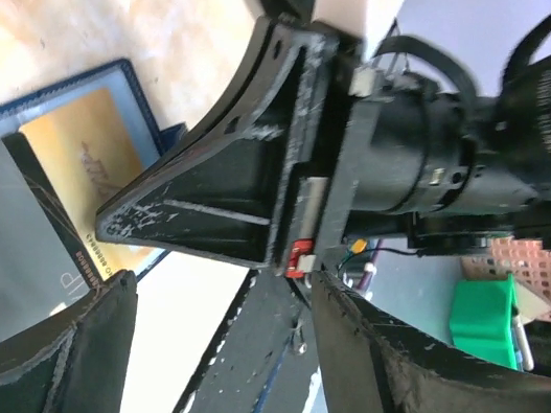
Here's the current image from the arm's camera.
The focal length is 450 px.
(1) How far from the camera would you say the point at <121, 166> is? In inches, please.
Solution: The depth is 8.6 in.
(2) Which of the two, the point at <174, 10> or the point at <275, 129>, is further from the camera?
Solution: The point at <174, 10>, by depth.
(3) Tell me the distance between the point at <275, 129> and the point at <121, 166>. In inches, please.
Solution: It comes to 3.4 in.
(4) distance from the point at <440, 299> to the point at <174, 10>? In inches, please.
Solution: They're about 23.0 in apart.
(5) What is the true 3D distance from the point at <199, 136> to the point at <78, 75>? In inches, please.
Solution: Estimated: 2.8 in.
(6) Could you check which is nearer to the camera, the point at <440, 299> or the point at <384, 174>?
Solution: I'd say the point at <384, 174>.
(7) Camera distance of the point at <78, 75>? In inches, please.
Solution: Looks like 8.2 in.
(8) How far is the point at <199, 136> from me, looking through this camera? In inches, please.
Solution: Approximately 7.6 in.
